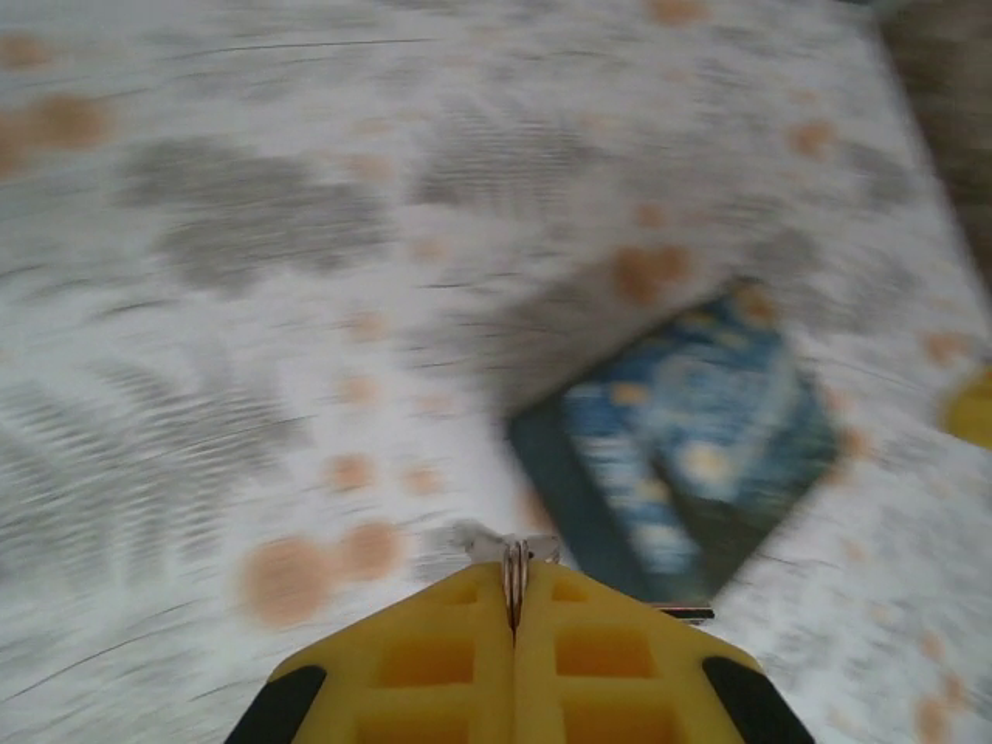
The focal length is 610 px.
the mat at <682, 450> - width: 12.5 centimeters.
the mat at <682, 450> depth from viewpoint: 30.5 centimeters.
